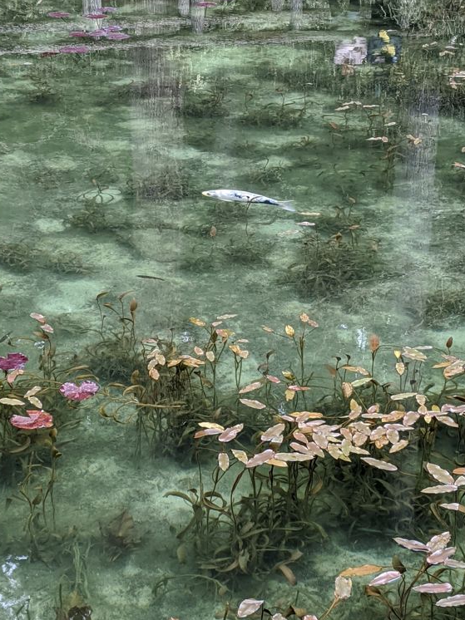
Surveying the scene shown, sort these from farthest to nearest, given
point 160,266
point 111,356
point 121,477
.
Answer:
point 160,266 → point 111,356 → point 121,477

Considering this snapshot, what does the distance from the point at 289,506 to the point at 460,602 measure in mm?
840

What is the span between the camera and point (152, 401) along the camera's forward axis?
3.51 meters

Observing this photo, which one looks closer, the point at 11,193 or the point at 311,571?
the point at 311,571

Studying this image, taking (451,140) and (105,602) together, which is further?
(451,140)

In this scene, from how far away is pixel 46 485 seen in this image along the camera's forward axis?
3.19 metres

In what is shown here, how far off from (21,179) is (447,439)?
3.61 m

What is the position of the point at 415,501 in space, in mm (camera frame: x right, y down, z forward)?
(662, 693, 3076)

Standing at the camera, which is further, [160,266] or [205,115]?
[205,115]

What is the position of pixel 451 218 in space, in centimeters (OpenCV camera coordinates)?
(137, -57, 536)

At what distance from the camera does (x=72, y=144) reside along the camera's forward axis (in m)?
6.47

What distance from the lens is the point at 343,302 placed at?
14.6 feet

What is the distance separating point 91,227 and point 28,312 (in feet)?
3.26

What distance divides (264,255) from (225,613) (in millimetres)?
2702

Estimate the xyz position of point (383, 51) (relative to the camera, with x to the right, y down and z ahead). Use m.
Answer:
(1.57, -2.69, 8.96)

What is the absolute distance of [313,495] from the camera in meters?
3.10

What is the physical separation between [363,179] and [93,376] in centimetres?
298

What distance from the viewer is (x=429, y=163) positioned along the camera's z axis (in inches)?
243

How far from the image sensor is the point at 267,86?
788 centimetres

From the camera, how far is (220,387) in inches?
149

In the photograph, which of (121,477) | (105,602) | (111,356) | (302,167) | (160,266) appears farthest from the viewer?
(302,167)

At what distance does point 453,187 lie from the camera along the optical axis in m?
5.79

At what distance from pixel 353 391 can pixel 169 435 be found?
0.78 metres
